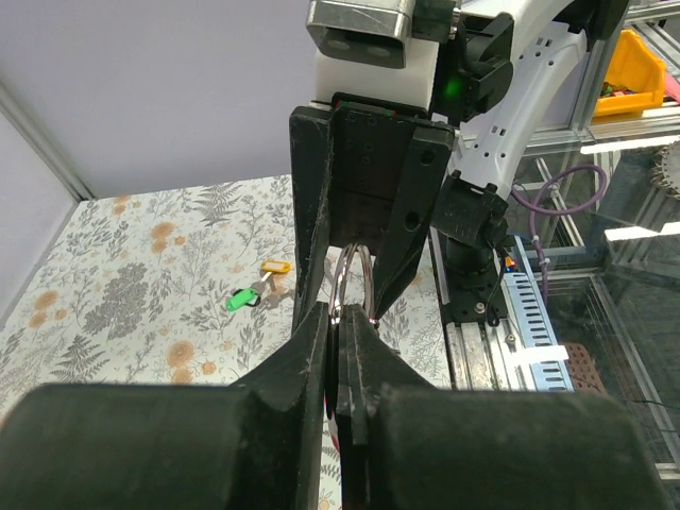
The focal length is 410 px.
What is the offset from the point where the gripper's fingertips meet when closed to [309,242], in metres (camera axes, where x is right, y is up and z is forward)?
(-0.014, 0.028, 0.070)

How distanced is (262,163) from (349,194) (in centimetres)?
66.0

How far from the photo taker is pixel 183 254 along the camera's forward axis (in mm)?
713

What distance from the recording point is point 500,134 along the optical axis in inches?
18.60

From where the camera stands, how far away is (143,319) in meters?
0.634

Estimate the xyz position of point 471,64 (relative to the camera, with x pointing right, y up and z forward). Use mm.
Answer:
(90, 138, 288)

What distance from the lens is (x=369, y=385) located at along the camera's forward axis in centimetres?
7.6

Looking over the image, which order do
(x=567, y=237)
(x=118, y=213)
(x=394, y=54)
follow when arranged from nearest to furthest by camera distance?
1. (x=394, y=54)
2. (x=567, y=237)
3. (x=118, y=213)

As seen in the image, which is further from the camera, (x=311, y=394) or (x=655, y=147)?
(x=655, y=147)

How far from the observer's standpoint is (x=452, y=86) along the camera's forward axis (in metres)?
0.297

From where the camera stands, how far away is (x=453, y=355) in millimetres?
517

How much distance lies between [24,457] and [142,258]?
0.767m

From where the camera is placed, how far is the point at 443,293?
57.7cm

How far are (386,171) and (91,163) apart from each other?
84.8cm

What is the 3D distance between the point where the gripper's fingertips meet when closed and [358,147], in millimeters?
101

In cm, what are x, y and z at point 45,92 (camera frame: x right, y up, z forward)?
(-53.9, 30.3, 73.9)

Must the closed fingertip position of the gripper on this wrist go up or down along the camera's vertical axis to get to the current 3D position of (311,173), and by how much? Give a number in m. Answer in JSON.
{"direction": "up", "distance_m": 0.063}

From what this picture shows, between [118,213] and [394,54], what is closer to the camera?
[394,54]

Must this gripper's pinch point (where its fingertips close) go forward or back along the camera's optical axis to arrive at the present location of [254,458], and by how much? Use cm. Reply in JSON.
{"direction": "back", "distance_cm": 11.1}

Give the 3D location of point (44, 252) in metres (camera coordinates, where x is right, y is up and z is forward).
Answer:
(-0.577, 0.016, 0.789)

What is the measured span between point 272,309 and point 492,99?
415mm

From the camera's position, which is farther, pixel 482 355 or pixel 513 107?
pixel 482 355

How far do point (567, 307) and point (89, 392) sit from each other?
1.945 ft

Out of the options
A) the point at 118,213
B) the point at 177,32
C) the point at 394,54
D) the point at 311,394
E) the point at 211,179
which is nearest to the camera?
the point at 311,394

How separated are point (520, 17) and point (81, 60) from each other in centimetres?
71.0

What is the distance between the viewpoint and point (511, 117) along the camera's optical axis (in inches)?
18.25

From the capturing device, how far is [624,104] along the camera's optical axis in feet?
2.461
